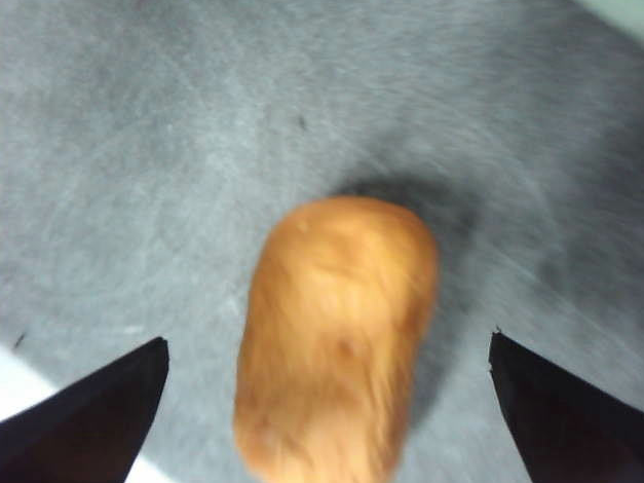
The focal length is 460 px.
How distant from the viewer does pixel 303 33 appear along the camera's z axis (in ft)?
0.48

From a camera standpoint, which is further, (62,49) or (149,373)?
(62,49)

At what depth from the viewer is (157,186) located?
0.539ft

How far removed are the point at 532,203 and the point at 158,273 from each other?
0.422 feet

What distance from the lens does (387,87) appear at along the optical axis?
143 millimetres

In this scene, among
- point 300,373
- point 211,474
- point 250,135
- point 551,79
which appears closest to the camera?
point 300,373

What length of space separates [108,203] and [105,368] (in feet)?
0.27

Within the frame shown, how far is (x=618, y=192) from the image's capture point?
0.442 ft

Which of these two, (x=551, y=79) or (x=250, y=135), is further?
(x=250, y=135)

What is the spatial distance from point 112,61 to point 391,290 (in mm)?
127

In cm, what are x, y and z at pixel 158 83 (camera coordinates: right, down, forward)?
(-5.5, -5.3, 15.8)

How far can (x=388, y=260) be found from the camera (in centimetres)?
10.6

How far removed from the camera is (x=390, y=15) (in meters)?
0.14

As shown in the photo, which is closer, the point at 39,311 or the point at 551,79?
the point at 551,79

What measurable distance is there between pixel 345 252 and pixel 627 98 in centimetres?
9.5

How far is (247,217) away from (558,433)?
10.9cm

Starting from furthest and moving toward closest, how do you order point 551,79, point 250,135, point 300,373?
point 250,135 > point 551,79 > point 300,373

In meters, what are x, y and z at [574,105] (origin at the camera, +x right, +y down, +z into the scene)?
(0.073, -0.039, 0.133)

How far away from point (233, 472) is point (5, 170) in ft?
0.47

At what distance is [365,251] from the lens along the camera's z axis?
10.7 cm

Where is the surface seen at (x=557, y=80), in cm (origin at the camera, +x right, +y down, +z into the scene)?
(6.8, -4.6, 13.3)

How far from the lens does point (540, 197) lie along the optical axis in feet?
0.46

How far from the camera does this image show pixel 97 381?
0.10 metres
